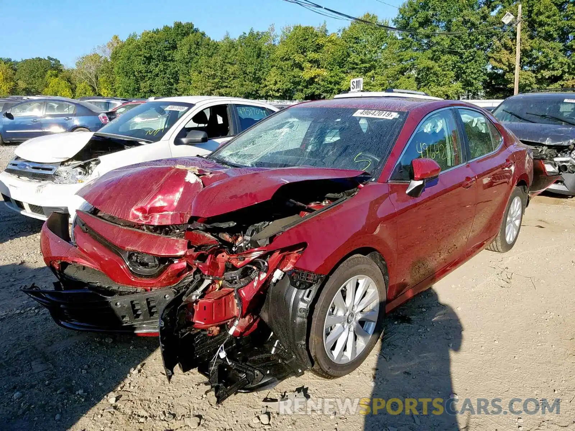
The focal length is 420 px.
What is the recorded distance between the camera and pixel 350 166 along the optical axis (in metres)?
3.04

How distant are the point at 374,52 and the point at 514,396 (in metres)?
45.1

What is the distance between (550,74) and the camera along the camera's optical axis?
37344mm

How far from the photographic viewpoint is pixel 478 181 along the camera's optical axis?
3.71m

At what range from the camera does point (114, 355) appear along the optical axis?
299cm

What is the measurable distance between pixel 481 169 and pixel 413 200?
3.89 feet

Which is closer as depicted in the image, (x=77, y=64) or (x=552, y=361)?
(x=552, y=361)

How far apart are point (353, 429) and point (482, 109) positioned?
346 cm

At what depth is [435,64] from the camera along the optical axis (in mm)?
41156

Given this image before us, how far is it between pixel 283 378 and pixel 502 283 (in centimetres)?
278

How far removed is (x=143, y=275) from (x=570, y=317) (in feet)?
11.2

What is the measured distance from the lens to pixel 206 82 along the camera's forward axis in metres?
53.7

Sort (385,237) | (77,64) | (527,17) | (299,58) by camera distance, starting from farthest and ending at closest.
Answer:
(77,64) → (299,58) → (527,17) → (385,237)

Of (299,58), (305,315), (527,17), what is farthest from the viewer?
(299,58)

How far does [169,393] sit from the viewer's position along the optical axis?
2637 millimetres

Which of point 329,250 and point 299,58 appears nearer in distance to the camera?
point 329,250

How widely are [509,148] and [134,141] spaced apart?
463cm

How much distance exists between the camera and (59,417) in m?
2.42

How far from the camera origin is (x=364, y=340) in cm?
285

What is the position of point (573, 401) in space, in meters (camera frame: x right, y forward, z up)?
(1.74, 2.57, -1.13)

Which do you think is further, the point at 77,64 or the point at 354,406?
the point at 77,64

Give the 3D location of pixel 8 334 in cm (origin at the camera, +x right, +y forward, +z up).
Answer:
(-212, 321, -91)

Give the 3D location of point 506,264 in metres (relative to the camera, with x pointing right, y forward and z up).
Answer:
(2.39, 4.61, -0.53)
